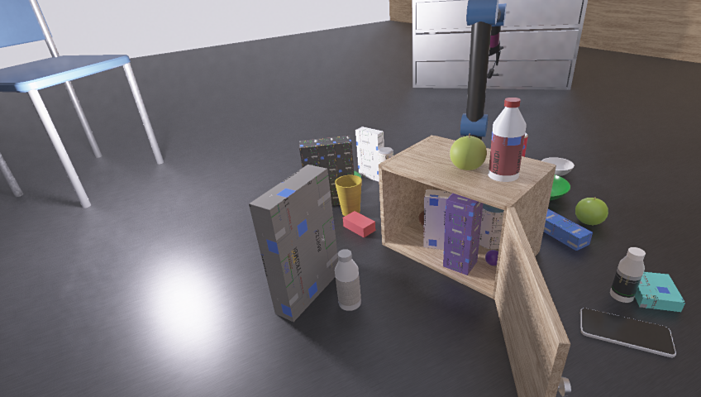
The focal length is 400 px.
Q: Work out which of the cup at <349, 193> and the spot at <399, 172> is closer to the camera.
A: spot at <399, 172>
Q: Work out which of the box at <297, 239> and the block at <359, 224> is closer to the camera.
A: box
Q: Work out which of the spot at <623, 285> and the spot at <297, 89> is closer to the camera.
A: spot at <623, 285>
Q: Work out which of the bottle at <507, 142> and the spot at <474, 131> is closer to the camera.
A: bottle at <507, 142>
